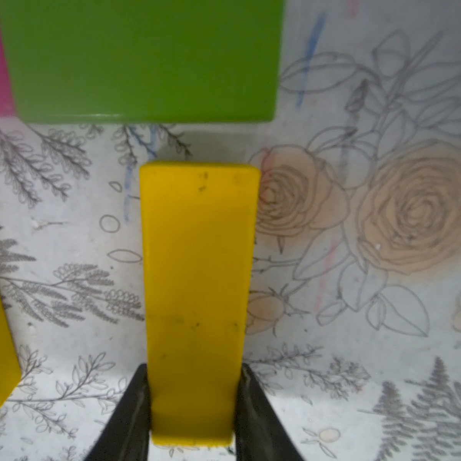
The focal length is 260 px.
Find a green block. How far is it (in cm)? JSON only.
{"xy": [105, 60], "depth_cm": 5.8}
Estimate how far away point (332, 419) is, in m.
0.105
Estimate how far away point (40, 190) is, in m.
0.082
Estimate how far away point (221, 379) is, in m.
0.082
